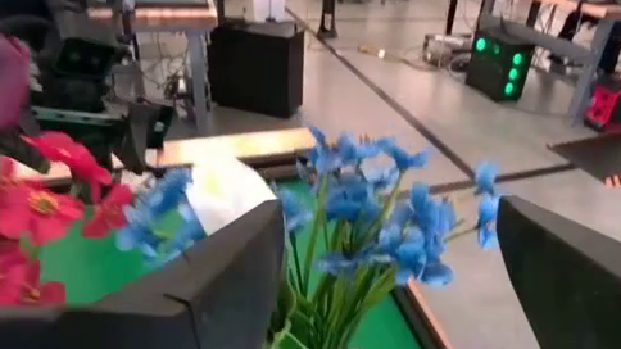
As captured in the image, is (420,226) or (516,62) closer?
(420,226)

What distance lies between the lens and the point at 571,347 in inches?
2.94

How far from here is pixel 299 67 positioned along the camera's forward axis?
297.3cm

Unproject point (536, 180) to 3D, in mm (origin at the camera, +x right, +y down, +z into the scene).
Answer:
(1397, 37, 2443)

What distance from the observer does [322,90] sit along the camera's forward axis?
3.56 metres

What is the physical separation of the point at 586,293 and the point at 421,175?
8.166 ft

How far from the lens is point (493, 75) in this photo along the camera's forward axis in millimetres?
3469

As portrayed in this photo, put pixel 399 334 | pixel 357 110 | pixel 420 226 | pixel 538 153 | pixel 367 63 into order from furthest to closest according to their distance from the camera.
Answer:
1. pixel 367 63
2. pixel 357 110
3. pixel 538 153
4. pixel 399 334
5. pixel 420 226

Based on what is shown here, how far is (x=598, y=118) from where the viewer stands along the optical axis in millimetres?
2993

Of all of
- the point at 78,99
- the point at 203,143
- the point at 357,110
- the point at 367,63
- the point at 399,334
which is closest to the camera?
the point at 78,99

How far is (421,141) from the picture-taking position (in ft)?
9.27

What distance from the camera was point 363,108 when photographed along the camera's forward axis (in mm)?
3284

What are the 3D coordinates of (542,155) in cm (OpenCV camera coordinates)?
(158.7, -12.6, 270.1)

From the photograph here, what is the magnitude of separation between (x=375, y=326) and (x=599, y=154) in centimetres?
296.6

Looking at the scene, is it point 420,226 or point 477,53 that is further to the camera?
point 477,53

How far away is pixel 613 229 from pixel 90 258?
2412mm

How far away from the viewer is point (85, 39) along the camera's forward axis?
0.36m

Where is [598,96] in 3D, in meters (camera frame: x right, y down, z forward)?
(2.218, -0.594, 2.964)

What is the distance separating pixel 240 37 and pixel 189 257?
115.97 inches

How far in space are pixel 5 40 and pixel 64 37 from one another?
16.0 cm

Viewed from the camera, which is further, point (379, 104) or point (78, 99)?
point (379, 104)

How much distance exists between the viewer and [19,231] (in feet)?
0.70

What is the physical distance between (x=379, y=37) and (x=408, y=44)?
381 mm
